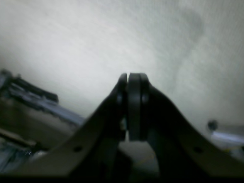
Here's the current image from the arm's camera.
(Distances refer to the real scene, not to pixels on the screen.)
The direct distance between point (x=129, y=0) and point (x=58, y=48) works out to 5.7 in.
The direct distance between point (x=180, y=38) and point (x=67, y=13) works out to 6.4 in.
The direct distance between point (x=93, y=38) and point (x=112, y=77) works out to 2.9 in.
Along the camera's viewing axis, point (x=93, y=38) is 9.7 in out.
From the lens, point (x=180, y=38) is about 8.3 in away.
